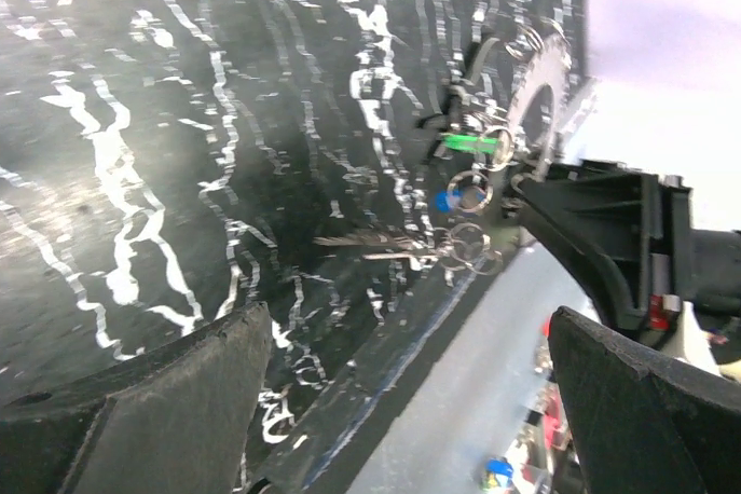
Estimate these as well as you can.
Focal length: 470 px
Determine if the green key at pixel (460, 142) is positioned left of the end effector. no
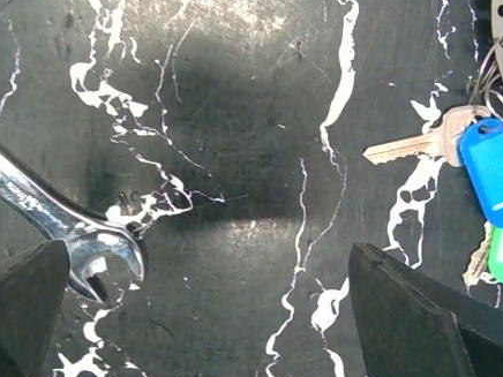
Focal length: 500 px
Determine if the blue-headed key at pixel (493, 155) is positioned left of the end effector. no
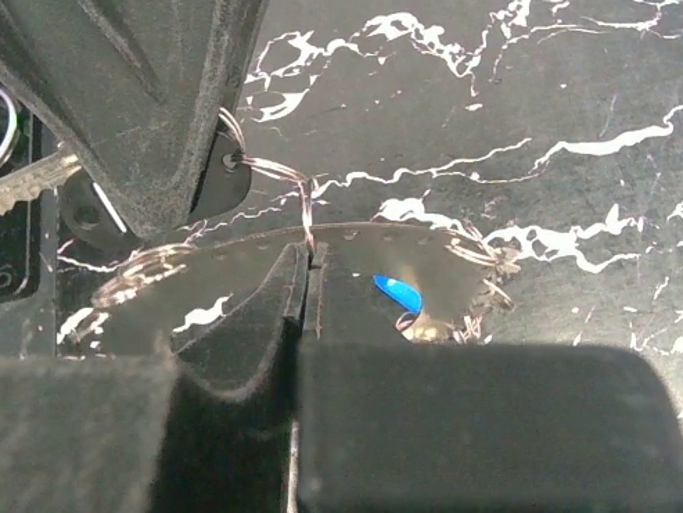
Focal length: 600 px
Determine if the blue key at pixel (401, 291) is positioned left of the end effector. no
